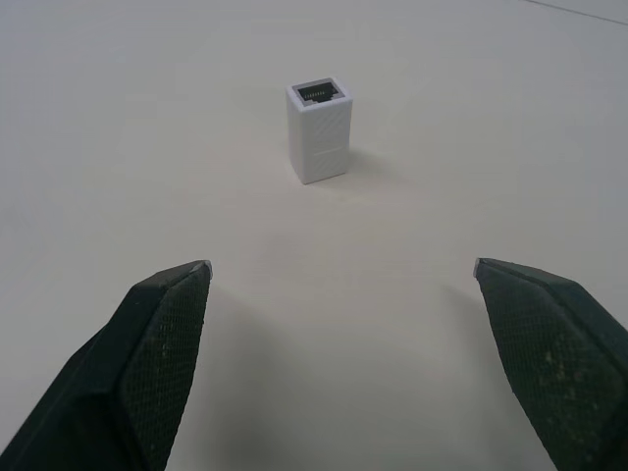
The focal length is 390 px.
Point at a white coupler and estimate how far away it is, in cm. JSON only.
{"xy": [319, 130], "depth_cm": 13.8}
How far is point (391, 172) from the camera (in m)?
0.162
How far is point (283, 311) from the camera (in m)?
0.119
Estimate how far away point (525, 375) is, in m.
0.077
